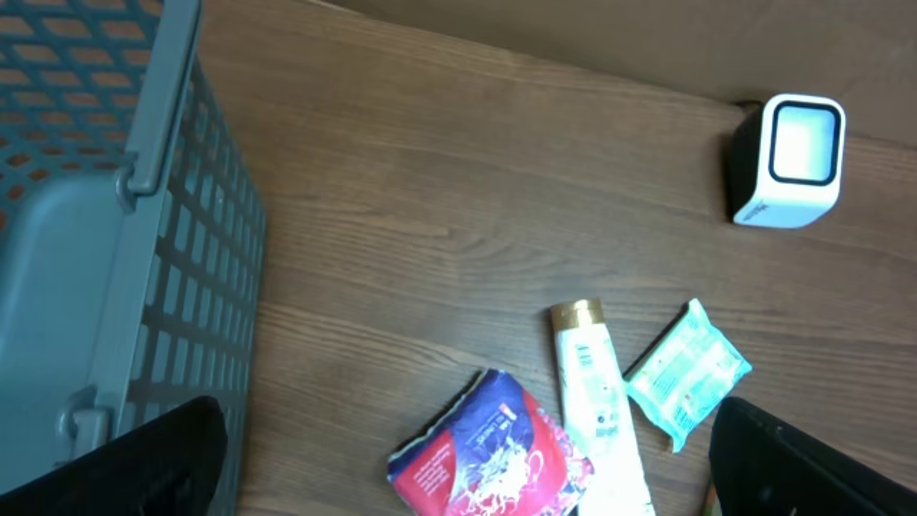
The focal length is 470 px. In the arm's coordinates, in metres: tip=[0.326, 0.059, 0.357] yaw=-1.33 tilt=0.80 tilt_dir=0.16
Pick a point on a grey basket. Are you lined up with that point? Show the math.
Grey basket: pixel (132, 212)
Where the gripper would land if lowered vertically: (424, 422)
Offset right in the picture ≈ -0.135 m
Offset up in the picture ≈ 0.085 m
Picture right, in the arm's axes = (cos(yaw), sin(yaw)) = (cos(-1.33), sin(-1.33)) = (0.238, -0.971)
Picture up, in the arm's axes = (-sin(yaw), cos(yaw)) = (0.971, 0.238)
Move = offset right * picture right + offset up * picture up = -0.135 * (0.238, -0.971) + 0.085 * (0.971, 0.238) = (0.050, 0.151) m
Goal = tip + move = (0.326, 0.059) + (0.050, 0.151) = (0.376, 0.210) m
Length of the move = sqrt(0.050^2 + 0.151^2) = 0.159 m
Lined up (within 0.02 m)? 0.159 >= 0.02, so no
